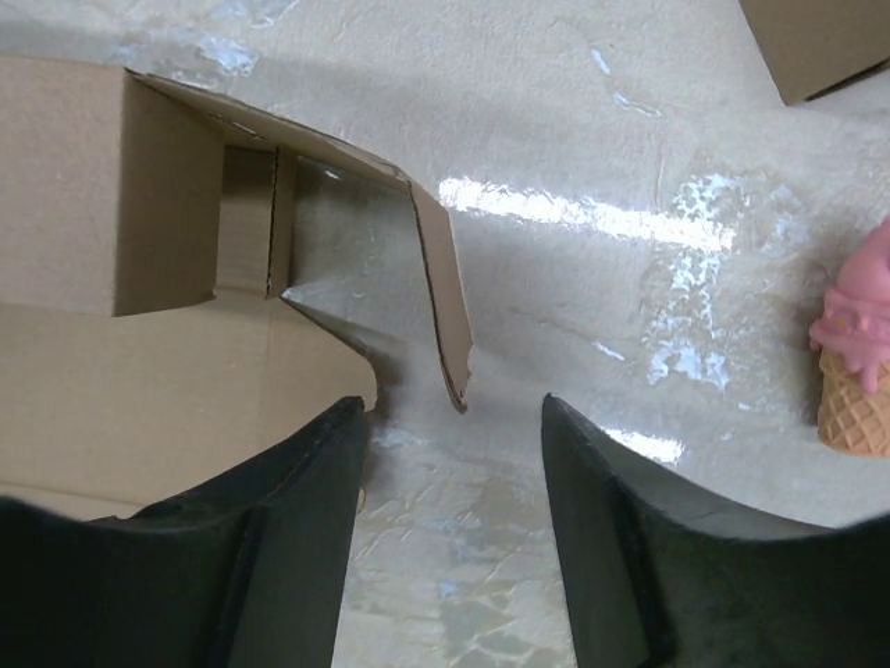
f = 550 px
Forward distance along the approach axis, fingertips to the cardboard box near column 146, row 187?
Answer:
1.5 centimeters
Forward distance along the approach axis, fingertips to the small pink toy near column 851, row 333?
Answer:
2.6 centimeters
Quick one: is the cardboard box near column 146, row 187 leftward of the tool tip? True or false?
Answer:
True
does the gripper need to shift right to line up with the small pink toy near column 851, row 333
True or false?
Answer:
True
